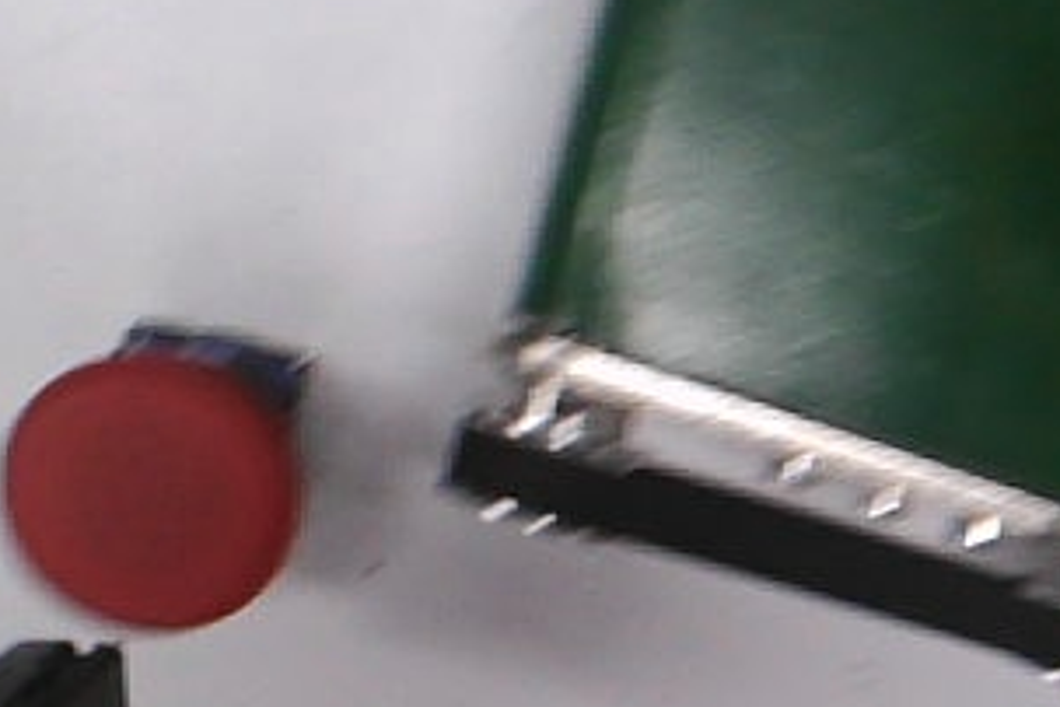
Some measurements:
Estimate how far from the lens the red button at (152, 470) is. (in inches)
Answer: About 8.8 inches.
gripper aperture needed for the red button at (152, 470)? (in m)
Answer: About 0.037 metres.
